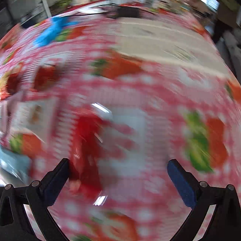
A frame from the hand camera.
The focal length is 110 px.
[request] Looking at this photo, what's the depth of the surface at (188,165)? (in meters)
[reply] 0.108 m.
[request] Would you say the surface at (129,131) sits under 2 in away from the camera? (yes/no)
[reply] no
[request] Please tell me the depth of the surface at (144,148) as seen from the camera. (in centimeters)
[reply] Somewhere near 11.5 cm.
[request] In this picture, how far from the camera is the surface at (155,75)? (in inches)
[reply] Approximately 5.9 in.
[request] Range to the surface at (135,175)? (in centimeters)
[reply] 10.5 cm, roughly.
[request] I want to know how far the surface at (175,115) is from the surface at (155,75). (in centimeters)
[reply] It comes to 6.5 cm.
